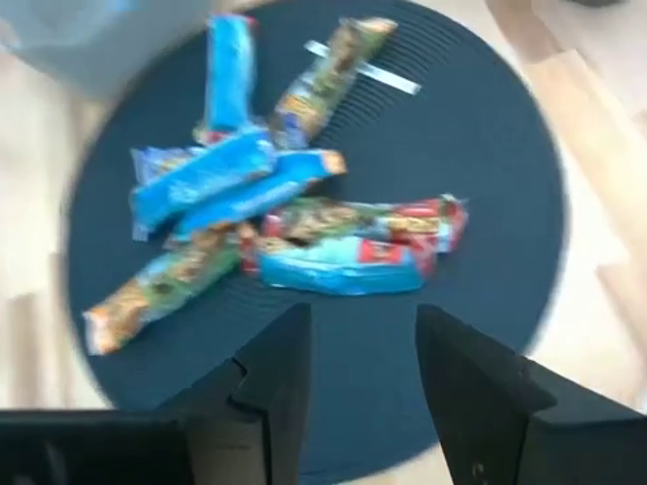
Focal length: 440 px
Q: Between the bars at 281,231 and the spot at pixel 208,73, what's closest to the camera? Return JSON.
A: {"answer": "bars at 281,231"}
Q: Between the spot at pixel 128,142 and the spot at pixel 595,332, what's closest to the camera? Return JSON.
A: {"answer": "spot at pixel 595,332"}
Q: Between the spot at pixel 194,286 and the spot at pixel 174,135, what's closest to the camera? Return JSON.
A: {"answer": "spot at pixel 194,286"}
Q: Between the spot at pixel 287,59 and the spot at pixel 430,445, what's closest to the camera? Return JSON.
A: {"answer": "spot at pixel 430,445"}
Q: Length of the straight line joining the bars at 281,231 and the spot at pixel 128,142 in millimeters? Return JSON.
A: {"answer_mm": 178}
